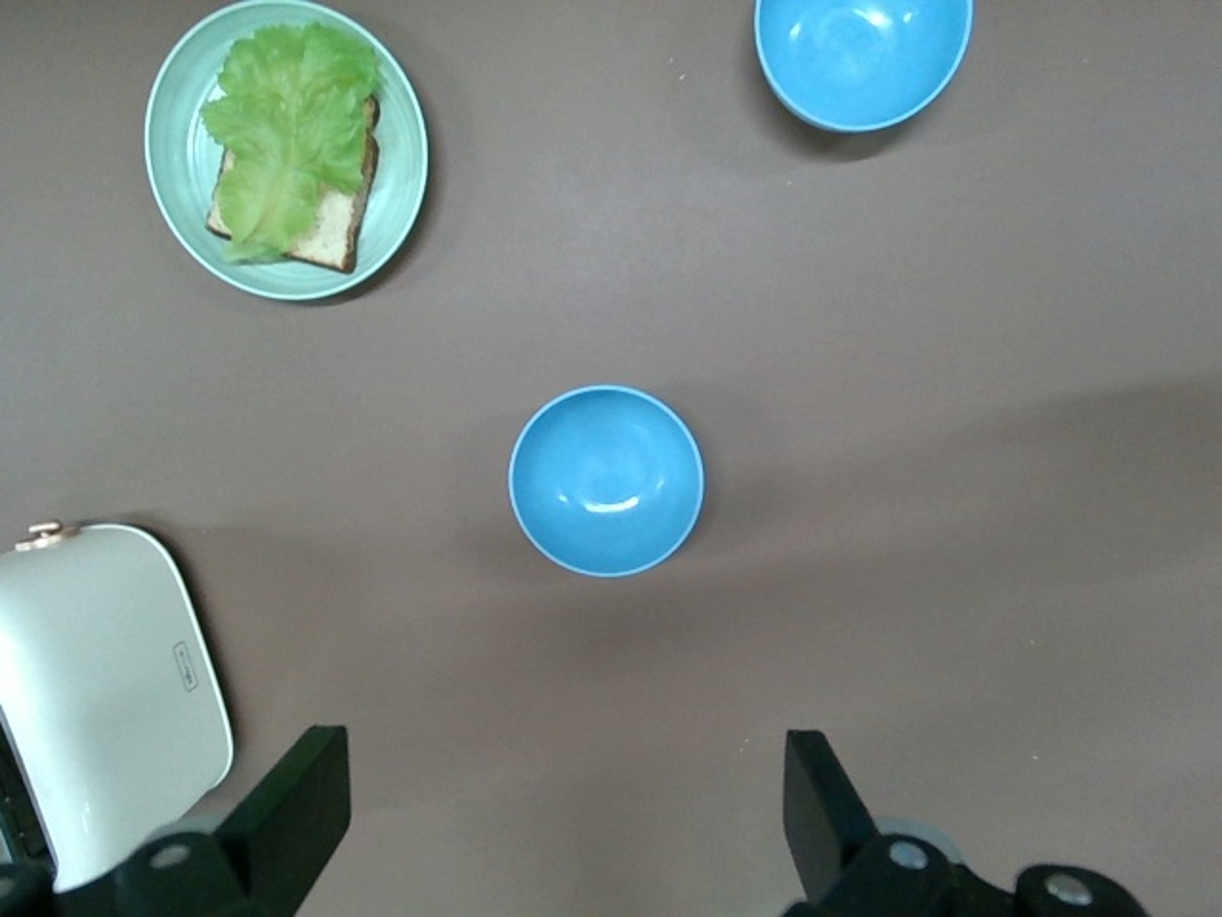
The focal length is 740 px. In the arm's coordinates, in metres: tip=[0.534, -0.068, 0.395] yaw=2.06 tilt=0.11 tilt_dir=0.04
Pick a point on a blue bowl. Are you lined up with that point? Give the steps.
Blue bowl: at (604, 467)
Going straight down, the gripper lands at: (628, 451)
Offset right in the image ~ -0.018 m
Offset up in the image ~ -0.012 m
Image right, in the arm's axes = (cos(yaw), sin(yaw)) = (cos(2.06), sin(2.06)) = (-0.470, 0.883)
Image up, in the arm's axes = (-sin(yaw), cos(yaw)) = (-0.883, -0.470)
Move = offset right * image right + offset up * image up = -0.018 * (-0.470, 0.883) + (-0.012) * (-0.883, -0.470) = (0.019, -0.010) m
Goal = tip + move = (0.534, -0.068) + (0.019, -0.010) = (0.553, -0.078) m
Length of the move = sqrt(0.019**2 + (-0.010)**2) = 0.021 m
Lined up (within 0.02 m)? 0.021 >= 0.02, so no
